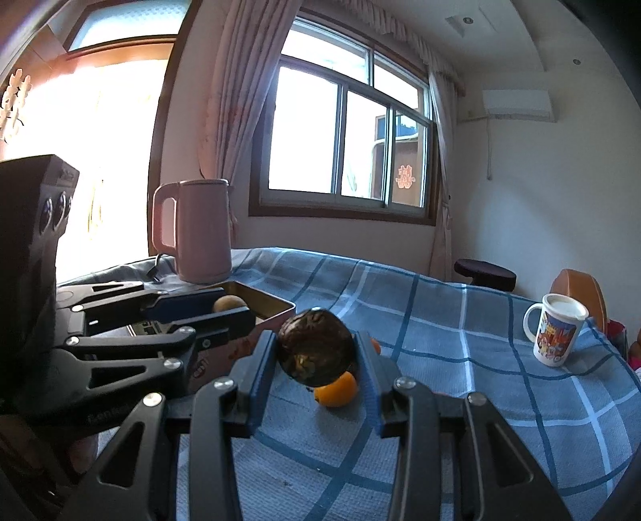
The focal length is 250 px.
**Depth comparison between the spot at pixel (394, 164) and the spot at pixel (142, 146): which is farther? Answer in a sentence.**
Depth comparison of the spot at pixel (394, 164) and the spot at pixel (142, 146): the farther is the spot at pixel (394, 164).

**Find the distance between the spot at pixel (223, 155) and the camera. Answer in a sentence.**
The camera's distance to the spot at pixel (223, 155) comes out to 101.0 cm.

**From this vantage point, how far off is the spot at pixel (242, 336)? Answer in a sentence.**
The distance from the camera to the spot at pixel (242, 336) is 13.8 cm.

**Need depth of the spot at pixel (448, 424) from the camera. Answer in a sentence.**
The spot at pixel (448, 424) lies at roughly 6.0 cm from the camera.

